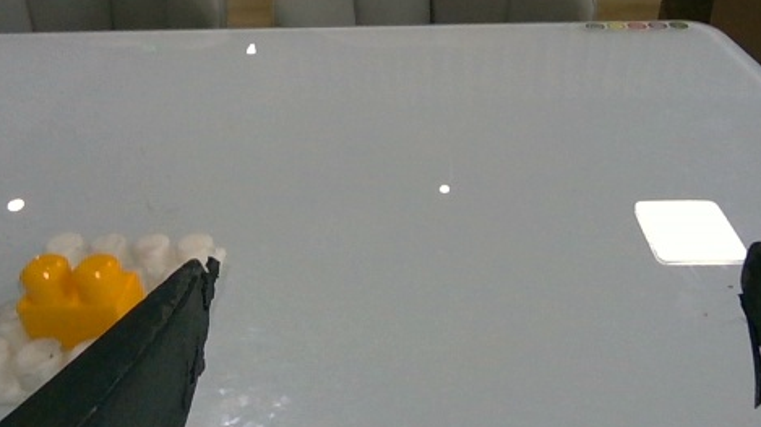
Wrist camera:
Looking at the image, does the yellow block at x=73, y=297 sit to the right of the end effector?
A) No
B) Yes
A
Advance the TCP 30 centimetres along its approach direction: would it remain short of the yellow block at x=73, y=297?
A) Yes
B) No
B
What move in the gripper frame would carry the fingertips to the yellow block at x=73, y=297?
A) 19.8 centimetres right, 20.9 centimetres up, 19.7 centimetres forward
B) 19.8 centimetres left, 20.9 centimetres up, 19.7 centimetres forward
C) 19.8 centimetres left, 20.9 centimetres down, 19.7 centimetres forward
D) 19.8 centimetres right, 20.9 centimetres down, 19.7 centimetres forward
C
